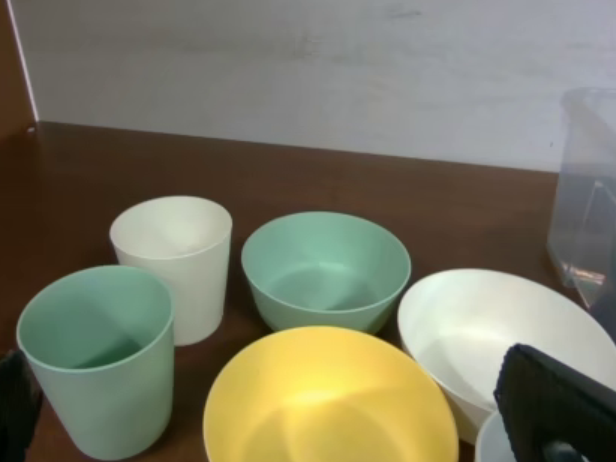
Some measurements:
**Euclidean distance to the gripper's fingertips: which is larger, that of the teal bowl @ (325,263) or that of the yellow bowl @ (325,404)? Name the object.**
the teal bowl

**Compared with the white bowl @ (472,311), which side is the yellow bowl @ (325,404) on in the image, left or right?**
left

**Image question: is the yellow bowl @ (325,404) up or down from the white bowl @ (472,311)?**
down

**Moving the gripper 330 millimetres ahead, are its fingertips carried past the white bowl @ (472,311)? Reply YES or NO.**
YES

